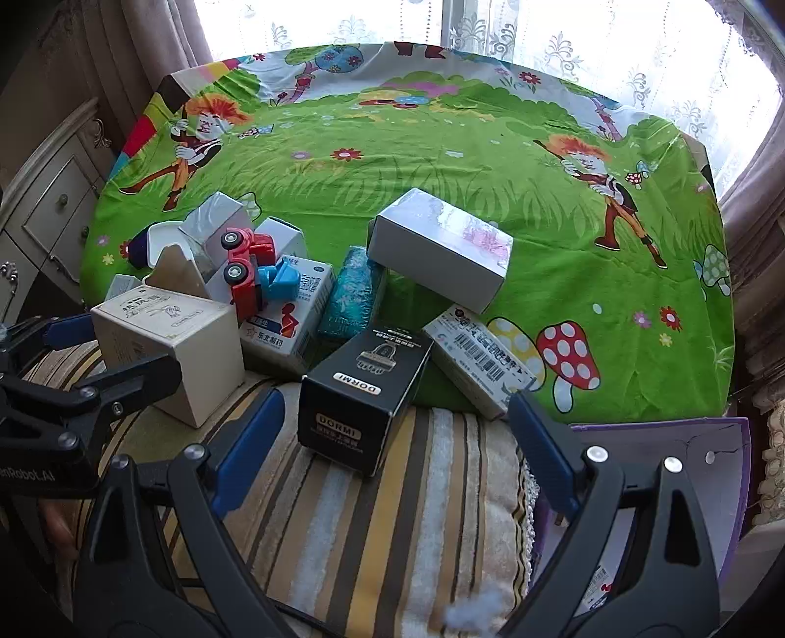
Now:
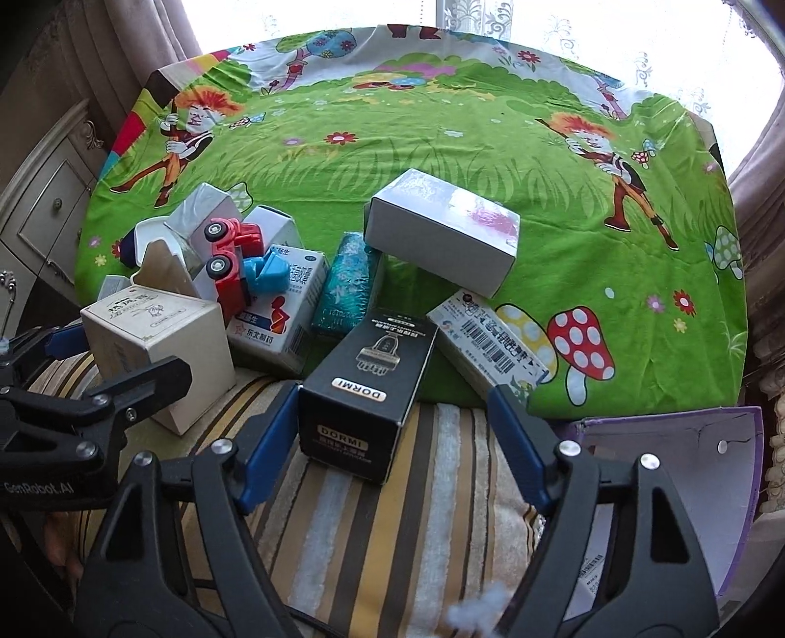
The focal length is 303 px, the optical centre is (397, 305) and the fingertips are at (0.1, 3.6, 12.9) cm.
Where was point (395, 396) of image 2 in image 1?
[389, 391]
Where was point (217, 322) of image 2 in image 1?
[231, 324]
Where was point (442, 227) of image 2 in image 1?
[439, 247]
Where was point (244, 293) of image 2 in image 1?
[257, 298]
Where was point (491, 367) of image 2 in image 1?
[483, 375]
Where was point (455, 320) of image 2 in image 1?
[448, 333]
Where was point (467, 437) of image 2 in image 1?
[460, 438]
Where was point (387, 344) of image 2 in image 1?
[386, 350]
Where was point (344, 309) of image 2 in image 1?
[349, 317]
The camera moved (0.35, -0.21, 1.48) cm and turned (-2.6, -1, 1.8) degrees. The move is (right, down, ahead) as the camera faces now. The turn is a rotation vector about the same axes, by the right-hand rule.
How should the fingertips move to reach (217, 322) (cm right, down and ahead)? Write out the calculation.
Same point in image 1: (231, 324)
Lens distortion: too large to triangulate
Depth: about 13.4 cm
Right of the camera: about -9.2 cm
Down from the camera: about 0.9 cm
Offset = (right, down, depth) - fingertips = (-9.2, 0.9, 13.4) - (0.1, 3.6, 12.9) = (-9.3, -2.7, 0.5) cm
Would closing now pinch that exact spot? no
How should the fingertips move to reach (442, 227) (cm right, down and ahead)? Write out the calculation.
Same point in image 1: (439, 247)
Lens distortion: small
With the camera's turn undone = (439, 247) rotated by (2.6, 1, -1.8) degrees = (443, 231)
Parallax in y = 231 - 227 = 4 px, too small to triangulate
Depth: about 16.3 cm
Right of the camera = (x - centre x) * depth / focal length = (442 - 397) * 16.3 / 303 = 2.4 cm
Down from the camera = (y - centre y) * depth / focal length = (227 - 305) * 16.3 / 303 = -4.2 cm
Offset = (right, down, depth) - fingertips = (2.4, -4.2, 16.3) - (0.1, 3.6, 12.9) = (2.3, -7.8, 3.4) cm
Would closing now pinch that exact spot? no
